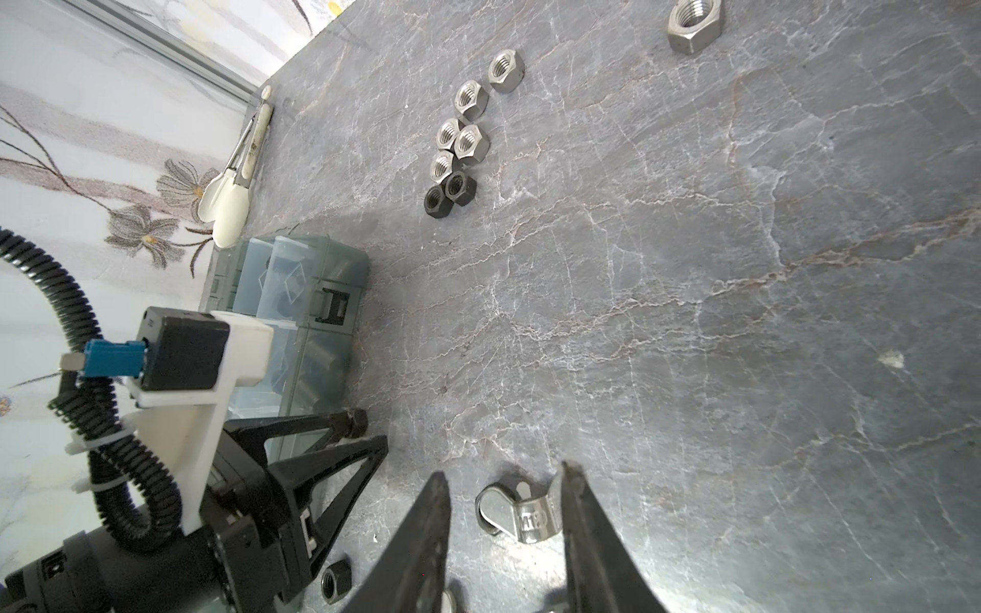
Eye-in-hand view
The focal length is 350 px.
If the right side of the image is trimmed away right up to the gripper, is the silver nut at pixel 693,20 removed?
a) yes
b) no
a
Trimming one side off the image so that the silver nut at pixel 693,20 stays in, which side goes, the right or left?
a) right
b) left
b
